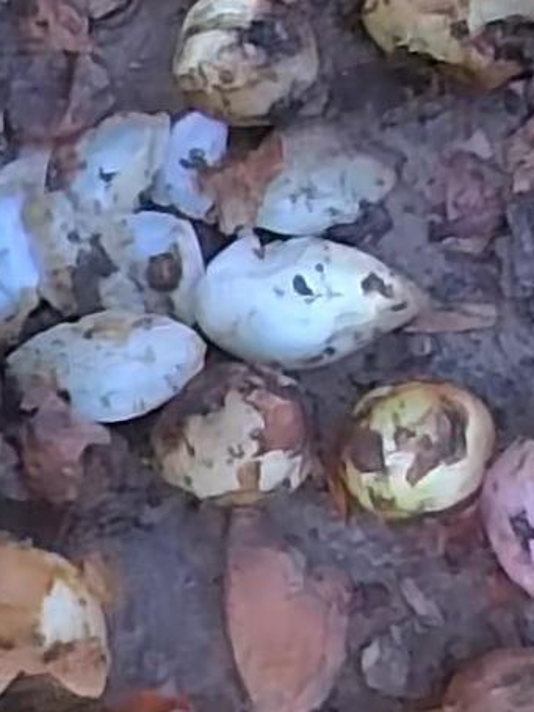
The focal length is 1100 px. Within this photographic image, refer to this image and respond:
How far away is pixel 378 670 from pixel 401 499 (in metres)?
0.071

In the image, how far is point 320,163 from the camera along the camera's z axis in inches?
17.76

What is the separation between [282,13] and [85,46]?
0.090 m

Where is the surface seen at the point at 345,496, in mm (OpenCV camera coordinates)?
(29, 53, 412)

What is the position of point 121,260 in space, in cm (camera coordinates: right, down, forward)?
(-5.8, -3.8, 43.4)

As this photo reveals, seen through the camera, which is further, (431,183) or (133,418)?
(431,183)

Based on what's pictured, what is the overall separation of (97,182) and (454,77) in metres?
0.146

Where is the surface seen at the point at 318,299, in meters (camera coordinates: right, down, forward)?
(0.019, -0.021, 0.412)

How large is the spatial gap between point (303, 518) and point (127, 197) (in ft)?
0.475

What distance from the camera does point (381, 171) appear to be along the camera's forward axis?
1.516ft

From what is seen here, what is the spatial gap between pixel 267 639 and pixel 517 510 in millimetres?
104

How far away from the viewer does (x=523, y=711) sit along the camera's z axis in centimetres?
36.9

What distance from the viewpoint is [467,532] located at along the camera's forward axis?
16.76 inches

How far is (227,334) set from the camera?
0.419m

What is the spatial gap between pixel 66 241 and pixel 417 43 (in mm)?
156

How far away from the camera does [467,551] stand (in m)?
0.428

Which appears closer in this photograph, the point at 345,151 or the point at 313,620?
the point at 313,620

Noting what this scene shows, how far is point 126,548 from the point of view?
0.424m

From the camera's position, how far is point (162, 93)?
0.463 m

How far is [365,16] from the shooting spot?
439mm
